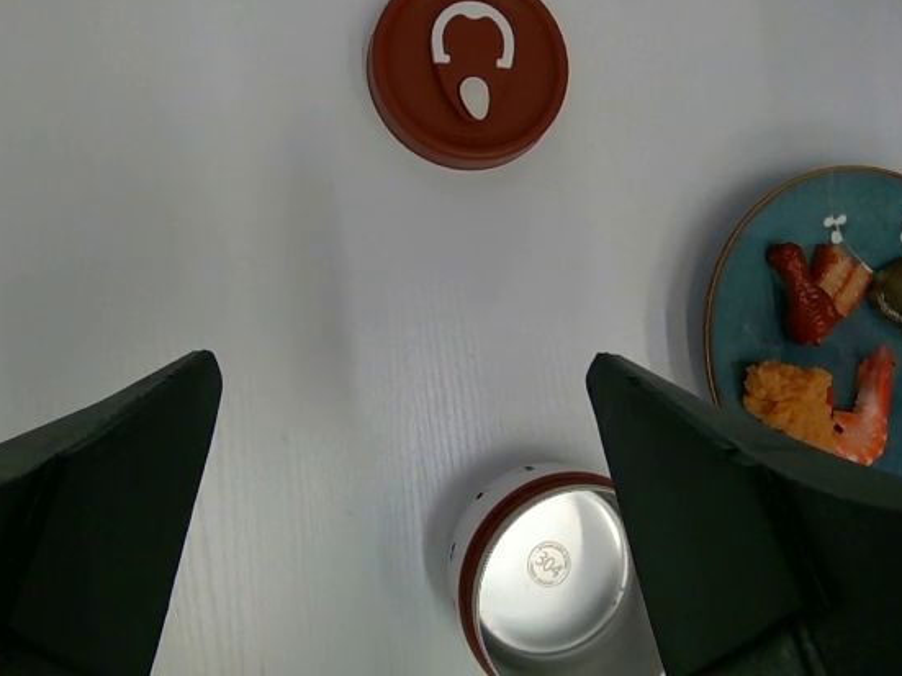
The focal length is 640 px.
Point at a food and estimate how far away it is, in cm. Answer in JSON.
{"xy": [812, 315], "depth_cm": 36.8}
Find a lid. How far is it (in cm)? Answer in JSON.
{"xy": [467, 58], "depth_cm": 35.6}
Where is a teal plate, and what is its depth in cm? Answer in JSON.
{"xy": [860, 202], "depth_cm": 38.7}
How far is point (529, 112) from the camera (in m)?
0.361
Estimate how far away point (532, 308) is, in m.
0.367
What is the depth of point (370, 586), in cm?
33.9
